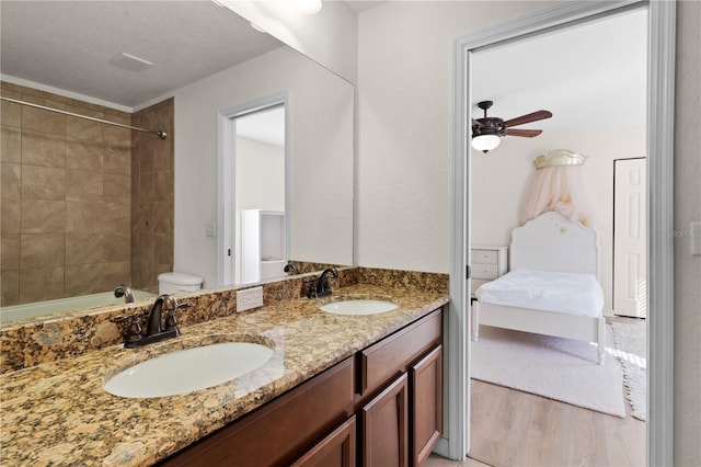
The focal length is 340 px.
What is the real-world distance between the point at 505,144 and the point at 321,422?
5214mm

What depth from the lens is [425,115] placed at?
6.22ft

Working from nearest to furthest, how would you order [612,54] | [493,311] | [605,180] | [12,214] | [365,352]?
1. [12,214]
2. [365,352]
3. [612,54]
4. [493,311]
5. [605,180]

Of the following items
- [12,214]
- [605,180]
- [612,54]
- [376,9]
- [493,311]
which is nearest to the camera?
[12,214]

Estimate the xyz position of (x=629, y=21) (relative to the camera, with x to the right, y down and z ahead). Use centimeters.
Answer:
(180, -137, 220)

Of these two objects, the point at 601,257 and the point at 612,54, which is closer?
the point at 612,54

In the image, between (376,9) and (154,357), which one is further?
(376,9)

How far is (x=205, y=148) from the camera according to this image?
1330 millimetres

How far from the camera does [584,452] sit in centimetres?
186

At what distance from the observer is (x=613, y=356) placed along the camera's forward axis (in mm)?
3166

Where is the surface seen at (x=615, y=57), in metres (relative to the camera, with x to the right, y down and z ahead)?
(2.08, -1.38, 2.68)

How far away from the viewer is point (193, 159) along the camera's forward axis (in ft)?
4.23

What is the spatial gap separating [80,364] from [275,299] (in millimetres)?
794

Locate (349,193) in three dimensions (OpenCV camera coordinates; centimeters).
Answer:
(0, -25, 216)

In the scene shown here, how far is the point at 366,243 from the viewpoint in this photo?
214cm

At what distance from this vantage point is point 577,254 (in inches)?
182

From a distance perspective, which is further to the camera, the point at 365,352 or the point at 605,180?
the point at 605,180

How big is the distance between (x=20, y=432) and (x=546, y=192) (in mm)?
5483

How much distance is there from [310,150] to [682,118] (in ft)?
5.38

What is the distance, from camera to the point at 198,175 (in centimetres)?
130

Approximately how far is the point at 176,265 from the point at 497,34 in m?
1.81

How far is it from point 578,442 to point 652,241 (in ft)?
4.25

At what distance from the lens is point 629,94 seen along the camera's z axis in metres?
3.47
